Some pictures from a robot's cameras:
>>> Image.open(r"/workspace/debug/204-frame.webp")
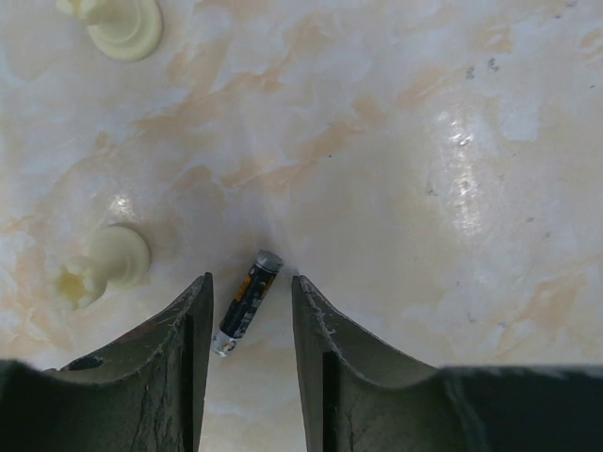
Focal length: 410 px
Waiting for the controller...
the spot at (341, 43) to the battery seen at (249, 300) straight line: 3.7 inches.
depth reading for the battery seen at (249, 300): 5.7 inches.
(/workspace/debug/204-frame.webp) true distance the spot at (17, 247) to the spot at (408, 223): 5.8 inches.
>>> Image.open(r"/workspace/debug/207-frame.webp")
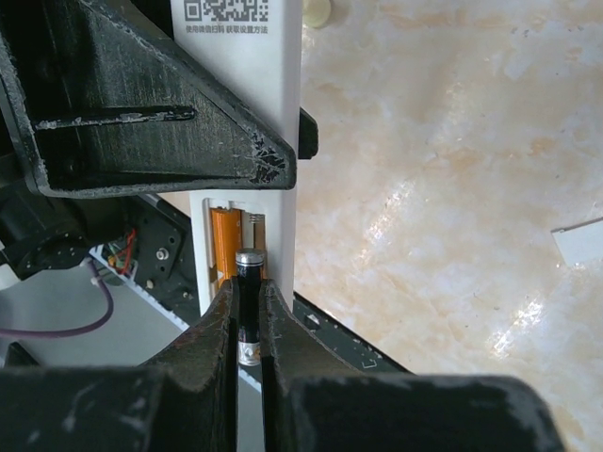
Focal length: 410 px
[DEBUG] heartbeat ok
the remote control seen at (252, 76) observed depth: 4.6 inches.
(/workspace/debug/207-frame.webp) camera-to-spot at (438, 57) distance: 11.7 inches.
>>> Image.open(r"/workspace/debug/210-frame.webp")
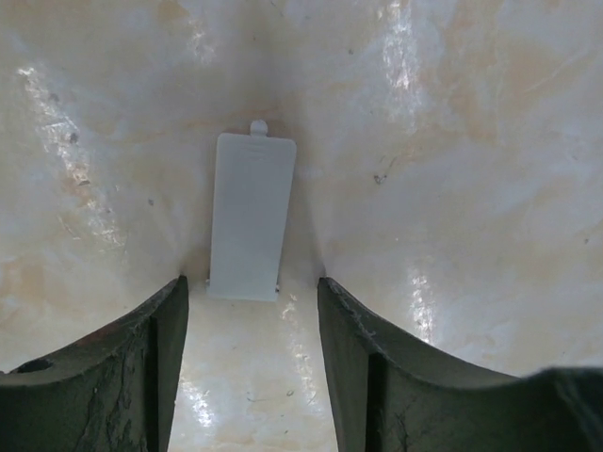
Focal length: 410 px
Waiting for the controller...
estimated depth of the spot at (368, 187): 5.3 inches.
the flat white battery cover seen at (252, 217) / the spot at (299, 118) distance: 1.4 inches.
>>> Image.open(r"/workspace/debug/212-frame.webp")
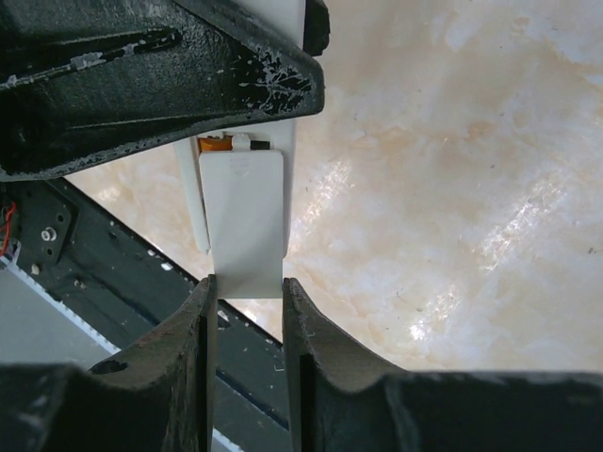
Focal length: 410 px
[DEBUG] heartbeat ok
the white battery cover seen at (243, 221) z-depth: 4.9 inches.
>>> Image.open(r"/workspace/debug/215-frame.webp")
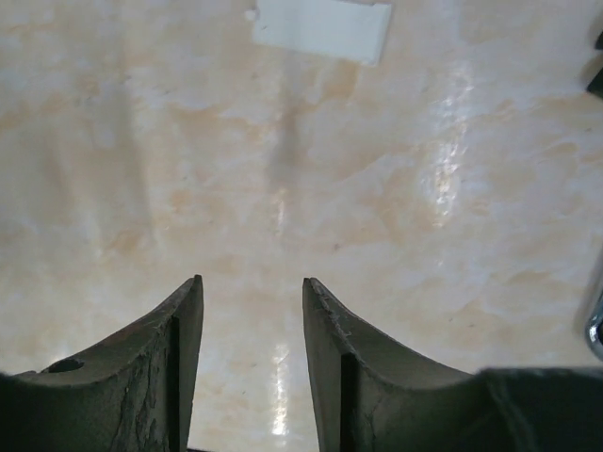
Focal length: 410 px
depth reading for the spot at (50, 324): 11.0 inches.
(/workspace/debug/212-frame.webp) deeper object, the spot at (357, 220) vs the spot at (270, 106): The spot at (357, 220).
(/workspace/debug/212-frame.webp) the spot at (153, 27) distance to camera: 3.2 inches.
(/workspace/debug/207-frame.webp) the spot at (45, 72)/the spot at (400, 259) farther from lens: The spot at (400, 259).
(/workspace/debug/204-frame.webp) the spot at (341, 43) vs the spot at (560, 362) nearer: The spot at (341, 43).
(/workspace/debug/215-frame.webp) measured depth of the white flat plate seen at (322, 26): 7.7 inches.
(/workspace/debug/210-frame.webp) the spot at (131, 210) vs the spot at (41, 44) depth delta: 1.0 inches.
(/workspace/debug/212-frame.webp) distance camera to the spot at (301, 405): 3.1 inches.
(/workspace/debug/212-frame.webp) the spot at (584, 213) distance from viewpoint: 9.8 inches.
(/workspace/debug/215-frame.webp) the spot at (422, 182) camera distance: 8.6 inches.
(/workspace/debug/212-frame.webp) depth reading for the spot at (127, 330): 14.4 inches.
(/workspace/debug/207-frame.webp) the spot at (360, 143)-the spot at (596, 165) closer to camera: The spot at (596, 165).
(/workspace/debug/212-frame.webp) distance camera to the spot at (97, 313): 14.6 inches.
